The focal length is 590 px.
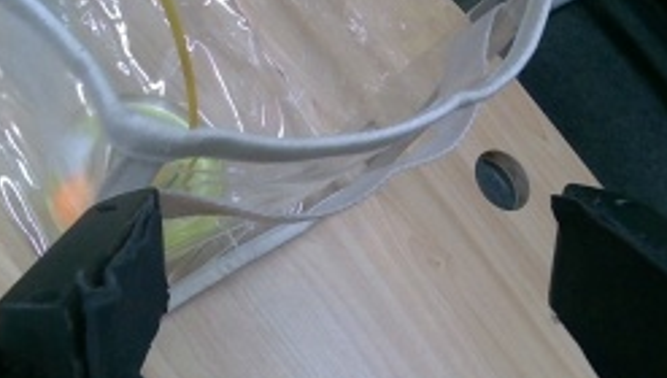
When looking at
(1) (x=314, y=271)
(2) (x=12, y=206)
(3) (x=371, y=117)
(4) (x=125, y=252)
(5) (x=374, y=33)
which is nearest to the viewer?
(4) (x=125, y=252)

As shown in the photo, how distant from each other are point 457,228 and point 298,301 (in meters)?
0.133

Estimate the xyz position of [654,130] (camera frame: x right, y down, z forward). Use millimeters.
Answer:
(892, -162, 1656)

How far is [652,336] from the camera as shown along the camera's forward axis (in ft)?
0.244

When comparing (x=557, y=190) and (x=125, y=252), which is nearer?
(x=125, y=252)

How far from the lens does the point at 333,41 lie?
43.6 cm

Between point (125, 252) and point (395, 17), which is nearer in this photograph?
point (125, 252)

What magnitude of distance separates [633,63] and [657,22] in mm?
249

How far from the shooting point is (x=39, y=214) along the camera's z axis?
308 mm

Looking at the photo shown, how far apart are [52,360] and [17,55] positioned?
329mm

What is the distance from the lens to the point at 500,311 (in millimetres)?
402

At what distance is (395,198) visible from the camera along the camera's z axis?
15.94 inches

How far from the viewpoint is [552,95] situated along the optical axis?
1.548m

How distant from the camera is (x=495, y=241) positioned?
0.425 meters

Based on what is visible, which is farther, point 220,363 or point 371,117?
point 371,117

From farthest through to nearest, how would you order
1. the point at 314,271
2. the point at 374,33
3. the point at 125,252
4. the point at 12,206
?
the point at 374,33
the point at 314,271
the point at 12,206
the point at 125,252

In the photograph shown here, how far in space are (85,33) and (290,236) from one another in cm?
18.0

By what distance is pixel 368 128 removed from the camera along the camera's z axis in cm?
41.8

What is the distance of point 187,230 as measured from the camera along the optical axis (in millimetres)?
317

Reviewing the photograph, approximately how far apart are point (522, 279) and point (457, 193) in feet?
0.248

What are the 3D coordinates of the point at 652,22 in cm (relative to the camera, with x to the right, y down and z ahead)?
(99.3, -51.9, 185.0)

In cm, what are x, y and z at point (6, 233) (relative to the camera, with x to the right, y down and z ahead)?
(-17.0, 2.3, 29.8)

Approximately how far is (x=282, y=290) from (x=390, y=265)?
7.6 centimetres
